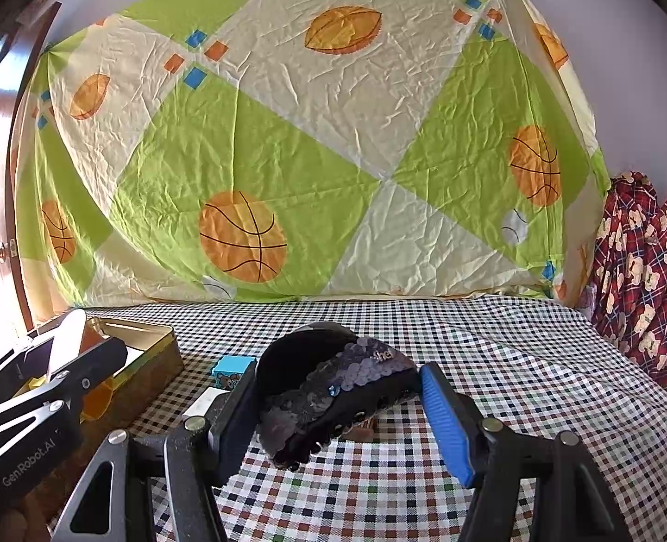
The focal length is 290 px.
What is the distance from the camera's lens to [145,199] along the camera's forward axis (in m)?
0.432

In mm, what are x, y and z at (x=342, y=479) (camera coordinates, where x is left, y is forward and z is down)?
(-6, 162, 146)

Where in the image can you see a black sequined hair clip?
[333, 395]

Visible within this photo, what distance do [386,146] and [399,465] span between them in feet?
1.397

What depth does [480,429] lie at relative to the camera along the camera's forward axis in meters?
0.064

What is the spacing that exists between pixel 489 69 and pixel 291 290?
1.843 ft

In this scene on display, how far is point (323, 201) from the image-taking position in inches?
17.34

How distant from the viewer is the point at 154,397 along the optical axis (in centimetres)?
24.2

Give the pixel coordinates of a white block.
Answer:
[206,402]

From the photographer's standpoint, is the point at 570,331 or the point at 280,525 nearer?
the point at 280,525

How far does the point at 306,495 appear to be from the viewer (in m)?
0.148

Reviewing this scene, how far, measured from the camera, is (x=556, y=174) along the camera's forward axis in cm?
40.5

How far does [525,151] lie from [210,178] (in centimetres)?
56.1

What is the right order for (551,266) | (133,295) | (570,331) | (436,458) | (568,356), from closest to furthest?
(436,458) < (568,356) < (570,331) < (551,266) < (133,295)

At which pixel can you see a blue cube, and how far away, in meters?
[231,372], 0.253 meters

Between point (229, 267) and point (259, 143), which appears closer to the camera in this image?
point (259, 143)

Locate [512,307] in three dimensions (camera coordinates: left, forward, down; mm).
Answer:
(-297, 401, 55)

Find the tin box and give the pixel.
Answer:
(153,344)

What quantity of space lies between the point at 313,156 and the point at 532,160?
15.78 inches

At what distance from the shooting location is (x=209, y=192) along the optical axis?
1.423 ft

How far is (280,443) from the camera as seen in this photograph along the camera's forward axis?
86 millimetres
